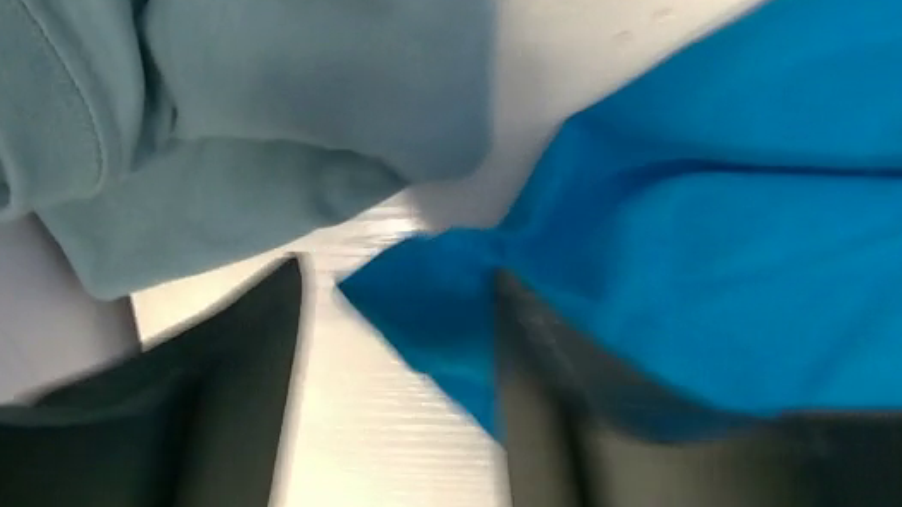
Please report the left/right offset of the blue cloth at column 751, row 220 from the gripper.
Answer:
10.7 cm right
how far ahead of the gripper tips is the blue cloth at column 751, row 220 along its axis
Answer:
4.6 cm
